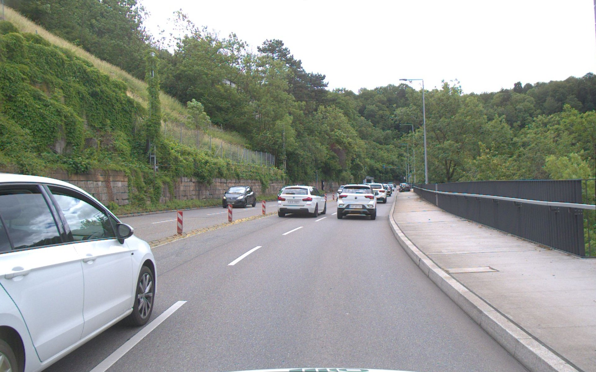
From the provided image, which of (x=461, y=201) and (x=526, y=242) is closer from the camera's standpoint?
(x=526, y=242)

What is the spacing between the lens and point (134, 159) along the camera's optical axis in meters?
28.7

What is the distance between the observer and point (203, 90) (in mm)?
67443

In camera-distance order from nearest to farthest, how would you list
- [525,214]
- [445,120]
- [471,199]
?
1. [525,214]
2. [471,199]
3. [445,120]

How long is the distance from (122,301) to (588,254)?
768 centimetres

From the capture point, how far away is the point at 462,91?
4356 centimetres

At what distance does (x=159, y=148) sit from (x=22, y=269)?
90.8 feet

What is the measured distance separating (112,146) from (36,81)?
5104 millimetres

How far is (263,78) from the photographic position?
66.2m

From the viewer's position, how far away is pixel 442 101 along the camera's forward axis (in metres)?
45.0

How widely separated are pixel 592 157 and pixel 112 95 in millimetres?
27182

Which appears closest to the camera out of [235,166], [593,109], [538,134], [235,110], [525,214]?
[525,214]

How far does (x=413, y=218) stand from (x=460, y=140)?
92.0ft

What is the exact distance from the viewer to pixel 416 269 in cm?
931

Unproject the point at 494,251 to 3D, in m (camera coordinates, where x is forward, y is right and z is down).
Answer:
(9.68, 3.71, 1.26)

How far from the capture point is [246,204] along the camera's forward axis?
34780 mm

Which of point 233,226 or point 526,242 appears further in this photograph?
point 233,226

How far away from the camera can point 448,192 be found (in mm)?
21472

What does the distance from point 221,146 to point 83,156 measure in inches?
1007

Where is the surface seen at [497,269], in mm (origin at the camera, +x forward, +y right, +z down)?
(7907, 3069, 1303)

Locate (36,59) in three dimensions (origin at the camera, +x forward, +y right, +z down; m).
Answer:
(21.96, -11.66, -5.15)

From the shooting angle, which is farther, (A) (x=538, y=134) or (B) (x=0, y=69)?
(A) (x=538, y=134)

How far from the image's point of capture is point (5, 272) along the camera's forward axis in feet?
9.76
